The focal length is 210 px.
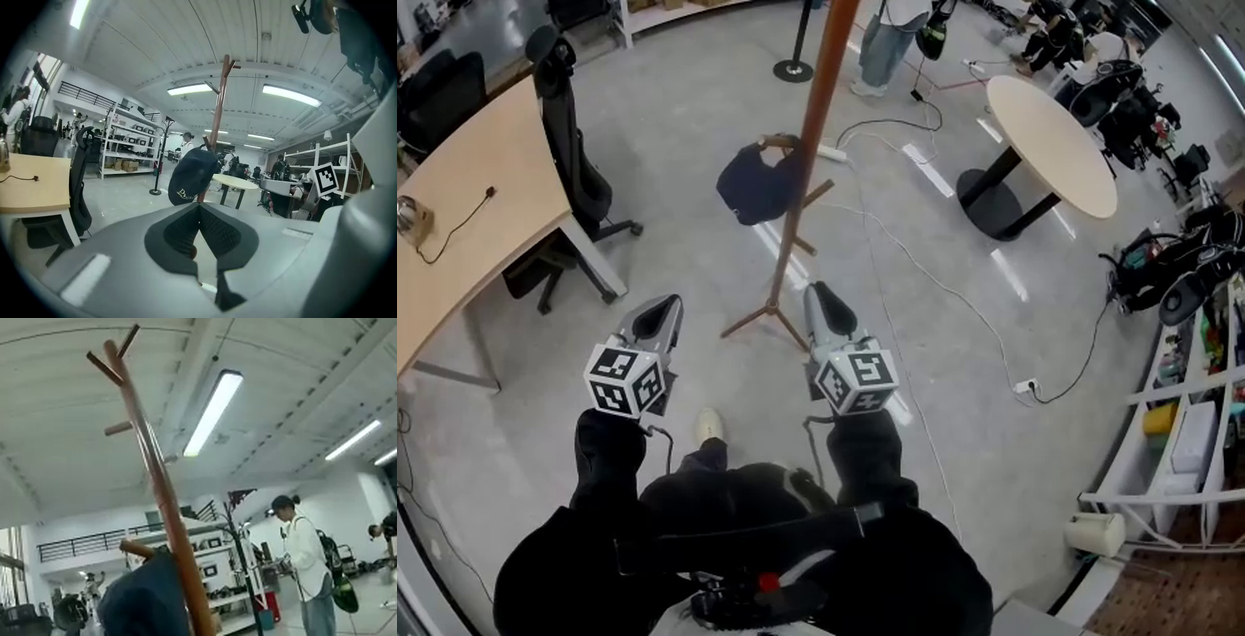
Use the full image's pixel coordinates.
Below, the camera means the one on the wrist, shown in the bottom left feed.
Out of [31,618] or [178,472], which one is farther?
[178,472]

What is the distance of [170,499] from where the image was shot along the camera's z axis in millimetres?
327

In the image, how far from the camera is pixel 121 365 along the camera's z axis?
1.527ft

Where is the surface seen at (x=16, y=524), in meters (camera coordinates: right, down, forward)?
(-2.967, 0.618, 2.605)

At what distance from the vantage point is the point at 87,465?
2.73 m

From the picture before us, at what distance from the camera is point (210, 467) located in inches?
161.88

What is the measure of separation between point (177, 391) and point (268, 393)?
1251 mm

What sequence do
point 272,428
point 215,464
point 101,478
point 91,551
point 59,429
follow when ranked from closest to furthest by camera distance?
point 59,429
point 101,478
point 272,428
point 215,464
point 91,551

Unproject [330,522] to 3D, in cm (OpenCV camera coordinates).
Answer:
(327.6, 90.8, 507.1)

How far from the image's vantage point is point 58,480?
2.66 m

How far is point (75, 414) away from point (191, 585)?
221.2 centimetres

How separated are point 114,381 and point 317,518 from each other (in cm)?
605.2

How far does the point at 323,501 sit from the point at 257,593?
3292 mm

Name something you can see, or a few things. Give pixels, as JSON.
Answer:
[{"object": "cap", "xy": [146, 598]}]

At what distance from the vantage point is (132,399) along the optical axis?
414 mm

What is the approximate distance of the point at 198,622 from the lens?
9.87 inches

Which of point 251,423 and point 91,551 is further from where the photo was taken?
point 91,551

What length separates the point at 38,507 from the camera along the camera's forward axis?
281.9 centimetres
